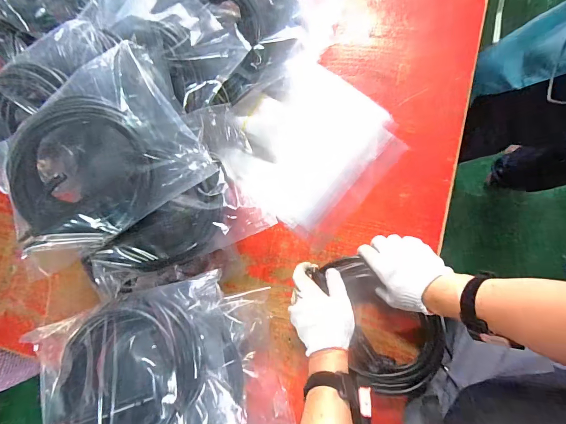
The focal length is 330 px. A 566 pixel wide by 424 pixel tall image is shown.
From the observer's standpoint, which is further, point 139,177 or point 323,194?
point 323,194

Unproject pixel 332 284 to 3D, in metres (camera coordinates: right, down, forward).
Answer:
(0.082, 0.122, 0.549)

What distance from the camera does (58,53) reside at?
0.57 metres

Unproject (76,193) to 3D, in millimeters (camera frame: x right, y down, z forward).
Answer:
(-361, -31, 577)

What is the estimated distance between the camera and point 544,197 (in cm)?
122.6

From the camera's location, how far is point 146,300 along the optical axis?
499mm

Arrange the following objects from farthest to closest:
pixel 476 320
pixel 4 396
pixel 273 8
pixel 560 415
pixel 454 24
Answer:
pixel 4 396 → pixel 454 24 → pixel 273 8 → pixel 476 320 → pixel 560 415

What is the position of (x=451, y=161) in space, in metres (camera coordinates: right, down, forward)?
(0.310, -0.093, 0.604)

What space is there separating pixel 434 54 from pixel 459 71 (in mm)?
57

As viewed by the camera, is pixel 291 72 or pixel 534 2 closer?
pixel 291 72

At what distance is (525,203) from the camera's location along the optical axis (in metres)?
1.25

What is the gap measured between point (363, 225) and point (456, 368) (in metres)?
0.29

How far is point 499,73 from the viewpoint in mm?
729

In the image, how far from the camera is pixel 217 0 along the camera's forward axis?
0.56 meters

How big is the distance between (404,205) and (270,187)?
0.26 metres

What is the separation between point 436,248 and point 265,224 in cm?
31.4

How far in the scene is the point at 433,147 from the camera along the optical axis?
1.993ft

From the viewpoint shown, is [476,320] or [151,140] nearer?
[476,320]

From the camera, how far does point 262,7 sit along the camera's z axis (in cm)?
55.2

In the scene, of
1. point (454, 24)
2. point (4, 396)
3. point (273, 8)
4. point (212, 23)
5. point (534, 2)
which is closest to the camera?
point (212, 23)

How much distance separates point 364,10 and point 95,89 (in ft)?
1.71

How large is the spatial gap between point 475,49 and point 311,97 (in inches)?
12.24

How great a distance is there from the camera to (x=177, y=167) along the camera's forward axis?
0.54 meters
